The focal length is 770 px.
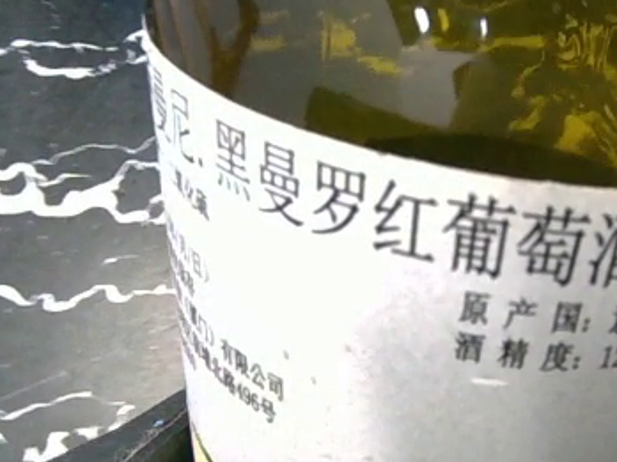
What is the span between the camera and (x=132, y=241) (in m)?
0.296

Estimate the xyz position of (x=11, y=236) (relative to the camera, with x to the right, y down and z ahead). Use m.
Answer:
(-0.106, 0.003, 0.310)

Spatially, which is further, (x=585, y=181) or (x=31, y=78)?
(x=31, y=78)

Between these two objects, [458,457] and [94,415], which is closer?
[458,457]

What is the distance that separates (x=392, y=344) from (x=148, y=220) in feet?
0.804

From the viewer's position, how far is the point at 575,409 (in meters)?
0.059

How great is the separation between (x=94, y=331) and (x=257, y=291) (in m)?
0.237

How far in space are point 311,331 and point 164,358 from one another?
0.741ft

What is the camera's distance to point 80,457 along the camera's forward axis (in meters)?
0.107

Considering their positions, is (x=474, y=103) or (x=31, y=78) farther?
(x=31, y=78)

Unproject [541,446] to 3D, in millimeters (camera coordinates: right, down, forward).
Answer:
(20, 18, 61)

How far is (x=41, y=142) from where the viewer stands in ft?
1.042

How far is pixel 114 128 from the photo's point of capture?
1.020ft

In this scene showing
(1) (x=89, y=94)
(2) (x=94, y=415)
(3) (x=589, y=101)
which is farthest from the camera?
(1) (x=89, y=94)

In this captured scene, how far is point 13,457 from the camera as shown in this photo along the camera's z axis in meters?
0.287

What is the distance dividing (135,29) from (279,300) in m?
0.275

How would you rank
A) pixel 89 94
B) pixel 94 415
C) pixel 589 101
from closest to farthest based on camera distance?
pixel 589 101 < pixel 94 415 < pixel 89 94

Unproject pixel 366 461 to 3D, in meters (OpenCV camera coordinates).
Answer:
(0.005, 0.020, 0.066)

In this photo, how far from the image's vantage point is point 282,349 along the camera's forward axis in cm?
6.7

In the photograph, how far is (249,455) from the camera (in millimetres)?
76

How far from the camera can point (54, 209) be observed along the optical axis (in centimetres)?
30.8

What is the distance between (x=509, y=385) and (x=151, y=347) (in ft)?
0.778

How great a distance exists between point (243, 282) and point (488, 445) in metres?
0.025
